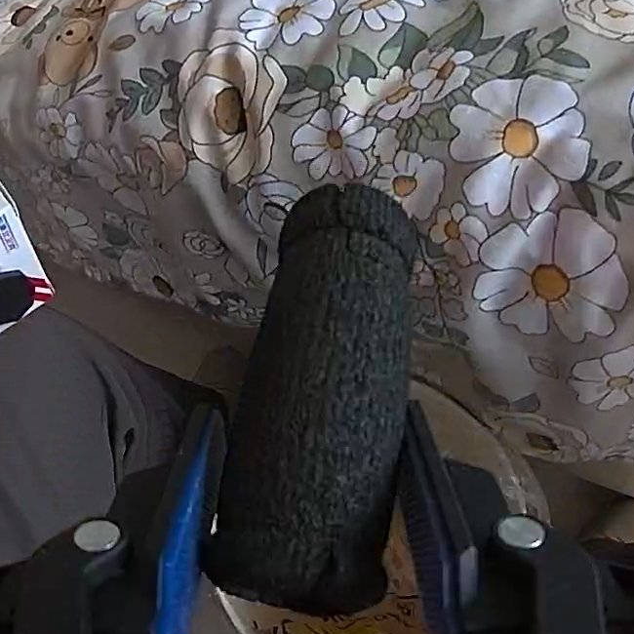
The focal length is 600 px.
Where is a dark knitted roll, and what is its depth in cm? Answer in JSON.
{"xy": [298, 539], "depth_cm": 8.4}
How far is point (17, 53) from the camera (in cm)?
44.2
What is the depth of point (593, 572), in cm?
6.6
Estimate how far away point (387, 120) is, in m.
0.308
